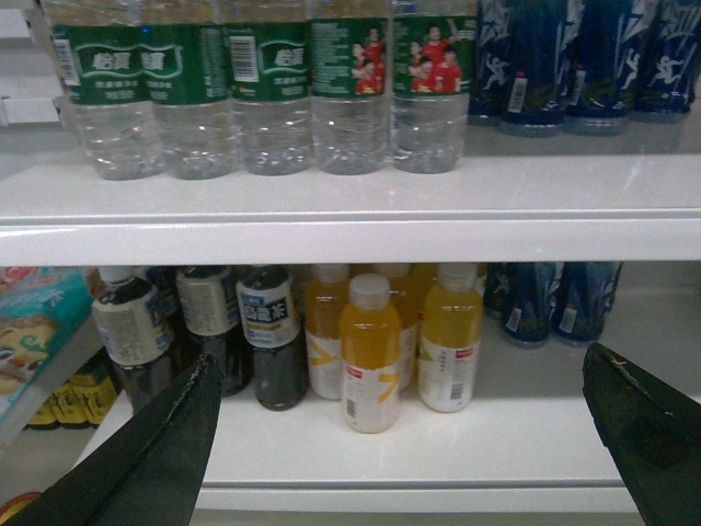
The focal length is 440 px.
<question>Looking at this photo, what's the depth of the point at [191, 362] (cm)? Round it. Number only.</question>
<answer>51</answer>
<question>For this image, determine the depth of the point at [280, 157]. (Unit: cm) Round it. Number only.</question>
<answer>38</answer>
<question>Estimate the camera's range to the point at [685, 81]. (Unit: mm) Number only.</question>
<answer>514</answer>
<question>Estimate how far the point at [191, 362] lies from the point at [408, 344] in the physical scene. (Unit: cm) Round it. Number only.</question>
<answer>25</answer>
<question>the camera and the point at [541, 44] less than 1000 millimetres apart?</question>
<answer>yep</answer>
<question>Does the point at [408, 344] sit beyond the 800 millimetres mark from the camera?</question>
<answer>nope</answer>
